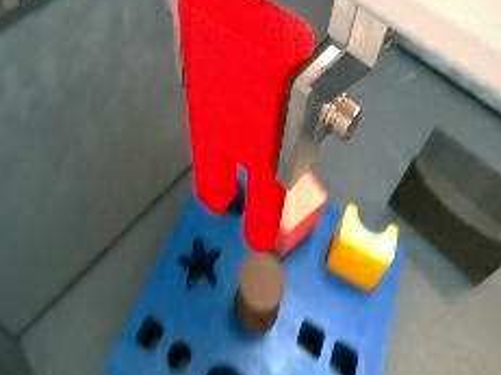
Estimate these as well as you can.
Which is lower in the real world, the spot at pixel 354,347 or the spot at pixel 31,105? spot at pixel 354,347
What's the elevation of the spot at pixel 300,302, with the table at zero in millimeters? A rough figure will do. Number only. 49
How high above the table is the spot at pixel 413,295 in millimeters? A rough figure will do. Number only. 0
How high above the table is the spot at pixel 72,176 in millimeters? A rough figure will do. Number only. 63
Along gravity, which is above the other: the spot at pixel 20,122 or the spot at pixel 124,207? spot at pixel 20,122
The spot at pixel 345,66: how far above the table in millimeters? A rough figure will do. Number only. 309
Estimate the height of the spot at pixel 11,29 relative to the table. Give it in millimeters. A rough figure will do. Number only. 160
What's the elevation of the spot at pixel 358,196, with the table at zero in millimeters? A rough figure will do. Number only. 0
